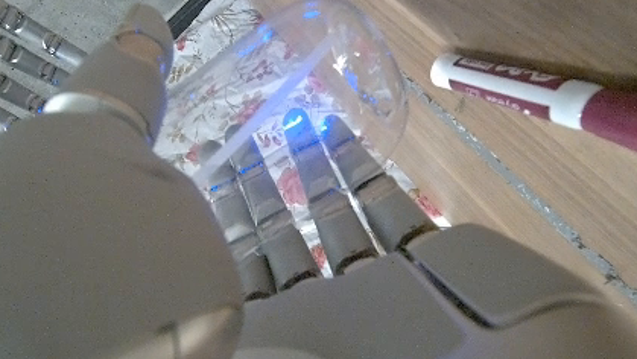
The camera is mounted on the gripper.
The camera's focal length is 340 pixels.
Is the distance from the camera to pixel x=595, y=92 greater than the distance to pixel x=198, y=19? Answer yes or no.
no
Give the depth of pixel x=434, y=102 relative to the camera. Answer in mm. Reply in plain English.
From the lens, pixel x=434, y=102 is about 286 millimeters away.
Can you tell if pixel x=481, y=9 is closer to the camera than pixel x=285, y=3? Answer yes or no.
yes
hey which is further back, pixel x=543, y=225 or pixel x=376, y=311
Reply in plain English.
Between pixel x=543, y=225 and pixel x=376, y=311, the greater distance from the camera belongs to pixel x=543, y=225.
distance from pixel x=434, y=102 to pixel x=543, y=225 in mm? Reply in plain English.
In the real scene, pixel x=434, y=102 and pixel x=543, y=225 are separated by 117 millimeters, point to point.
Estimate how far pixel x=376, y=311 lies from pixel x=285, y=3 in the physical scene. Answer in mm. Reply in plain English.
The direct distance between pixel x=285, y=3 and pixel x=376, y=311 works out to 484 millimeters.
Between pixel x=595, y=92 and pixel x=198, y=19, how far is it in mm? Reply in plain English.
The distance from pixel x=198, y=19 to pixel x=595, y=92 is 814 millimeters.
